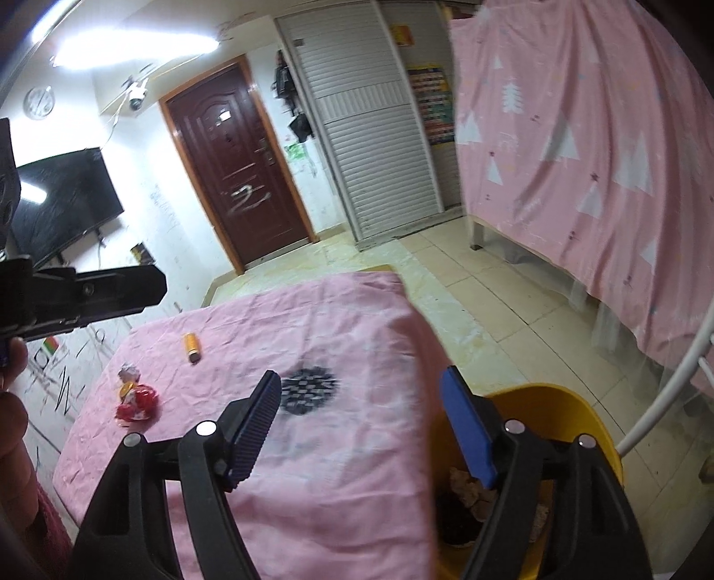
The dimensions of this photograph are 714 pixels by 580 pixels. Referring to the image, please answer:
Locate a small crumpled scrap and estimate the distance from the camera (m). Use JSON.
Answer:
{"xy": [129, 371], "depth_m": 0.288}

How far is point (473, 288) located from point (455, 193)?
1.118 meters

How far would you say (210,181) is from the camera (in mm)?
2090

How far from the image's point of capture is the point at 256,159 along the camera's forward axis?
210.4 cm

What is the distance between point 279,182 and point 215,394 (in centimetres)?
244.2

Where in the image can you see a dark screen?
(66,201)

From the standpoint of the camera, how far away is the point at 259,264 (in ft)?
8.647

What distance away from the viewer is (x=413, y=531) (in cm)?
10.8

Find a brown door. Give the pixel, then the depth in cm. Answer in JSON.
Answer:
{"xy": [236, 179], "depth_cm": 215.4}

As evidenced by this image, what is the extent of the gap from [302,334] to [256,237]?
2.516 meters

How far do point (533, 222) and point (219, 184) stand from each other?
2.480m

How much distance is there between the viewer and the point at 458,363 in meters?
1.071

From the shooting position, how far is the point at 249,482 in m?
0.141

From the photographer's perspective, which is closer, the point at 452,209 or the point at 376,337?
the point at 376,337

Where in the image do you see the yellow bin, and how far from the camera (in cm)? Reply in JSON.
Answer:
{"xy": [558, 406], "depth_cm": 24.4}

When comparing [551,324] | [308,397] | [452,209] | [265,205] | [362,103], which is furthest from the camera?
[265,205]

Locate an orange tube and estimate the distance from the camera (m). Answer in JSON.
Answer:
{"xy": [193, 347], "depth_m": 0.296}

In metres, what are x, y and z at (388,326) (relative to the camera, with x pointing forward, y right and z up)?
(0.235, 0.026, -0.019)

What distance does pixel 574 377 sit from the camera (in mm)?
795

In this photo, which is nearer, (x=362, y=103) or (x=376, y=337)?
(x=376, y=337)

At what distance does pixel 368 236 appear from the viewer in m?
2.102

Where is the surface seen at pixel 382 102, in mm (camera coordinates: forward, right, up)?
(1546, 170, 1428)
